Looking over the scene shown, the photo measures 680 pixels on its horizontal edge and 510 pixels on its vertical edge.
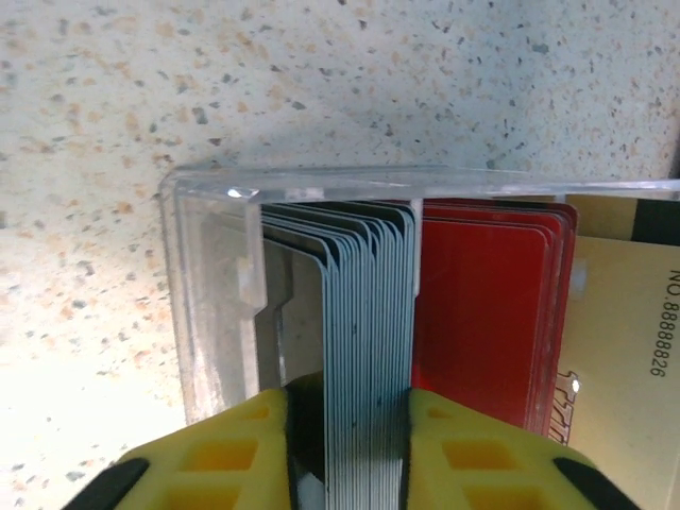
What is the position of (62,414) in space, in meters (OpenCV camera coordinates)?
(-0.081, 0.045, 0.119)

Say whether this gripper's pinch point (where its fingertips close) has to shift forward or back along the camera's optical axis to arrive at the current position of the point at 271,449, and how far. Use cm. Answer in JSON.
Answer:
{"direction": "back", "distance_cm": 2.7}

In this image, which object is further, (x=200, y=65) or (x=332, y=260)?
(x=200, y=65)

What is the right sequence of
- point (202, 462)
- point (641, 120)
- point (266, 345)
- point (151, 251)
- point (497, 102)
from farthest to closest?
point (641, 120), point (497, 102), point (151, 251), point (266, 345), point (202, 462)

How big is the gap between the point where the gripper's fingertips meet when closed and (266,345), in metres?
0.02

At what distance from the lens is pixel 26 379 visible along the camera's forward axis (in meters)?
0.11

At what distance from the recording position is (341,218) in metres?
0.08

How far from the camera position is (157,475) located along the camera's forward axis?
0.06m

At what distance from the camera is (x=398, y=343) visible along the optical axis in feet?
0.28

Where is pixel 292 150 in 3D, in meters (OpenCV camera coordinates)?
(-0.015, -0.033, 0.125)

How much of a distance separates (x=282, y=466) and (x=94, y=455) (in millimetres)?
92

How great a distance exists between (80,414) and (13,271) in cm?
4.6

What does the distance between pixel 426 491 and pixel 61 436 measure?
0.373 feet

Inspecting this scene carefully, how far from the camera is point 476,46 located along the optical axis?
0.454 ft

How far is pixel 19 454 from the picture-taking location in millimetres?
118

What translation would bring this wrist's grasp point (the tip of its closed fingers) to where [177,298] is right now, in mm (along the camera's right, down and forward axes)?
(-50, -23, 30)

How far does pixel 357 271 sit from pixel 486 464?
0.04 metres

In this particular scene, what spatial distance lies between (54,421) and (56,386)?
0.036ft

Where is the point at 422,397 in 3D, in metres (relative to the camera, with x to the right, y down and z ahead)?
(0.016, 0.028, 0.084)

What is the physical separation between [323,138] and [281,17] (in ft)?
0.11

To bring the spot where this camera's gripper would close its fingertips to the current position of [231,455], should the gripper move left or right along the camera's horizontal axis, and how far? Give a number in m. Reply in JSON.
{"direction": "left", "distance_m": 0.020}

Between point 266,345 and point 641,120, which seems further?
point 641,120

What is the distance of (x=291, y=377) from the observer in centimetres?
8.9

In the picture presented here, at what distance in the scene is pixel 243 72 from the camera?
0.12 metres

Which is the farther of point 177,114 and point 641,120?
point 641,120

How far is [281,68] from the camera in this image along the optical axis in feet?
0.39

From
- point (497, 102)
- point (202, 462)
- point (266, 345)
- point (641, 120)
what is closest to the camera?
point (202, 462)
